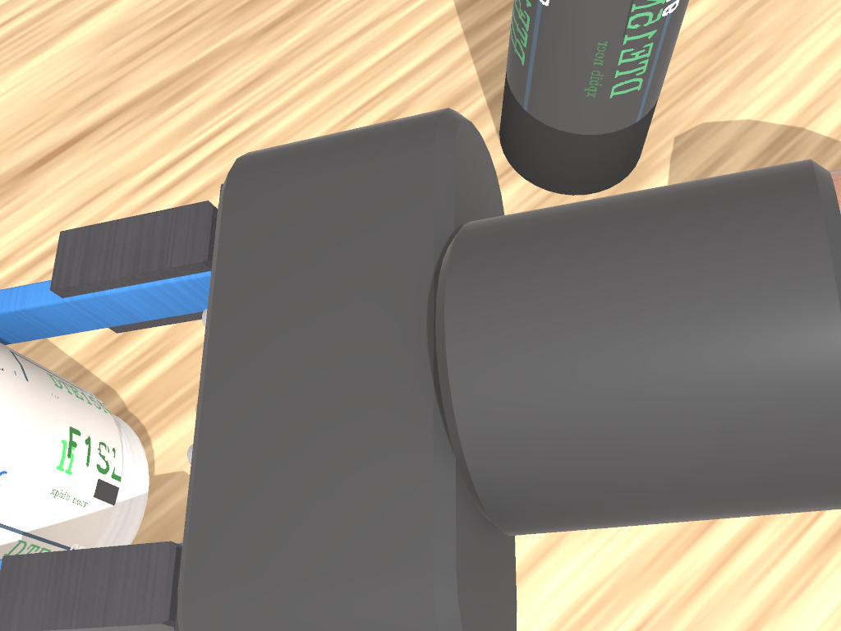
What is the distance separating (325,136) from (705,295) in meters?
0.113

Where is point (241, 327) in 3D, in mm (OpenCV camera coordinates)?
(-41, 3, 244)

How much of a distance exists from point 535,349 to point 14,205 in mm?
297

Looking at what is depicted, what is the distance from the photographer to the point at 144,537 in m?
0.366

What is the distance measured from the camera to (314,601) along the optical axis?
0.690ft

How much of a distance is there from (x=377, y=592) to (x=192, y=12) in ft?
1.127

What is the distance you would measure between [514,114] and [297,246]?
188 millimetres

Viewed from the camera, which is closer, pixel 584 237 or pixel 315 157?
pixel 584 237

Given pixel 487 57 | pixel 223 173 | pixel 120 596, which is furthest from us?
pixel 487 57

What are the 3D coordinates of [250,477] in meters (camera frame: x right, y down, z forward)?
(-0.036, 0.034, 0.226)

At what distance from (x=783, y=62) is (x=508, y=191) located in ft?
0.459

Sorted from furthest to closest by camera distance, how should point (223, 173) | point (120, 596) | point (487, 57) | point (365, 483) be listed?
point (487, 57) > point (223, 173) > point (120, 596) > point (365, 483)

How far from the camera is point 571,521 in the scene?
21.9cm

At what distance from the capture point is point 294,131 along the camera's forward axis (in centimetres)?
44.7

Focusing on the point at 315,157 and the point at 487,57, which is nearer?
the point at 315,157

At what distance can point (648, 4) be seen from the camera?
339 millimetres

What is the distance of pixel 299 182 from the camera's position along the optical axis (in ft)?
0.836

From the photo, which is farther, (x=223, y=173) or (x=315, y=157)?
(x=223, y=173)

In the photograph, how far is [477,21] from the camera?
475mm

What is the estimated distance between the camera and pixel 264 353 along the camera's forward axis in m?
0.238

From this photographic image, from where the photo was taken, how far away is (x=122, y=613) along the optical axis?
23.5cm

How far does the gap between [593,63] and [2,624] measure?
24.9cm

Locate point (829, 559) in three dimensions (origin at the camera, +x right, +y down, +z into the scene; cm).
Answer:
(13.9, 8.3, 36.3)
